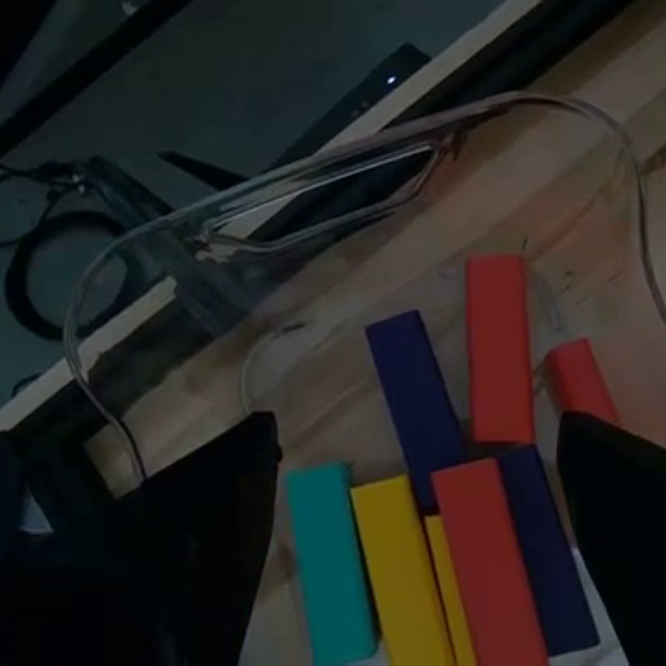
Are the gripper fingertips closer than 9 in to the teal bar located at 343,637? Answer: yes
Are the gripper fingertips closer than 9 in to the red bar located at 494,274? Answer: yes
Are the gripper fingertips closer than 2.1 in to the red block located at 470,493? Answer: no
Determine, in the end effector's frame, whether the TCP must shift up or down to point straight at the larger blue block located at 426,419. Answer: down
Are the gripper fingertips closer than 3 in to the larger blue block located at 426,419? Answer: no
